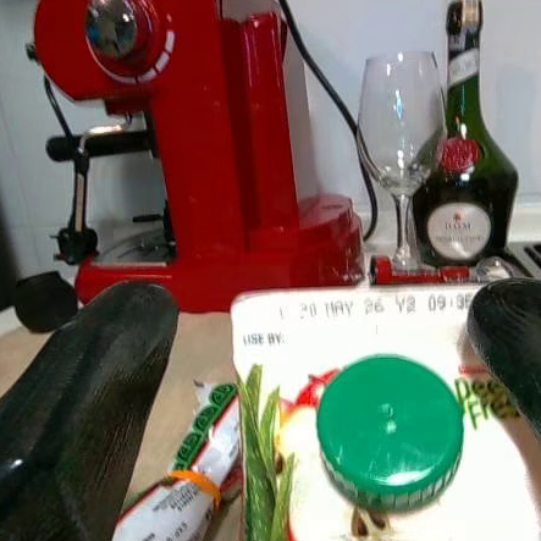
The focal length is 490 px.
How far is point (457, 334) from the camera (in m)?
0.110
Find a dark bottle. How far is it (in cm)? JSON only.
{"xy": [464, 202], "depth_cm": 42.7}
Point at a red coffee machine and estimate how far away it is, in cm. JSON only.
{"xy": [193, 53], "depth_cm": 36.7}
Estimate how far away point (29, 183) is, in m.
0.668
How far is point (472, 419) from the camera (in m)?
0.101
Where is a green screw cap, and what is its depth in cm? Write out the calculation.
Pixel: (388, 418)
Endpoints: (390, 355), (390, 511)
Apparent size = 511 − 355 = 156 px
Real size ≈ 2.8 cm
Depth = focal length × real size / apparent size = 490 × 2.8 / 156 = 8.8 cm
